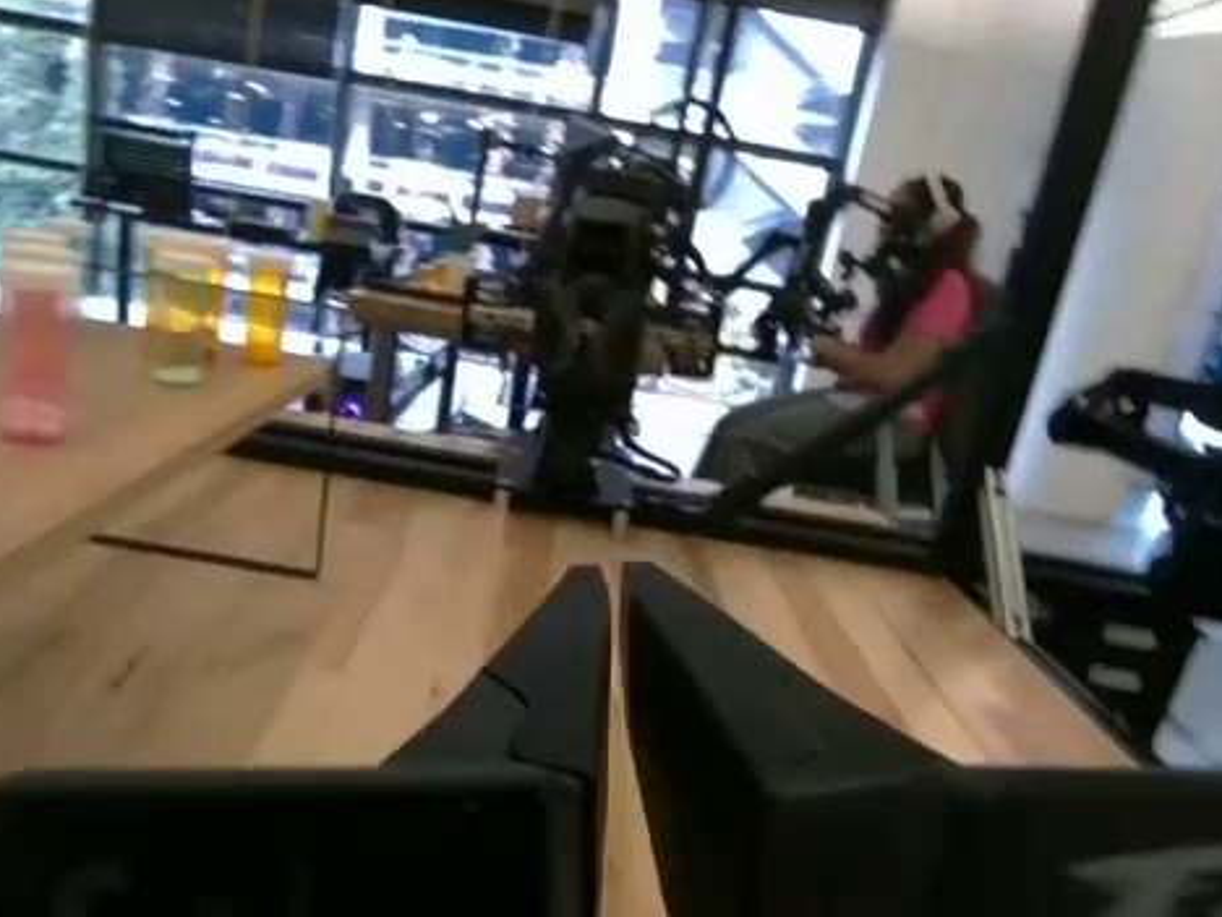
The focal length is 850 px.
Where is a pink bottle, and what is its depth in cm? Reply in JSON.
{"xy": [35, 275], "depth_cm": 28.5}
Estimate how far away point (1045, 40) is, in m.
3.697
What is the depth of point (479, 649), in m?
0.509
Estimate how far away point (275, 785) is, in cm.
3.5
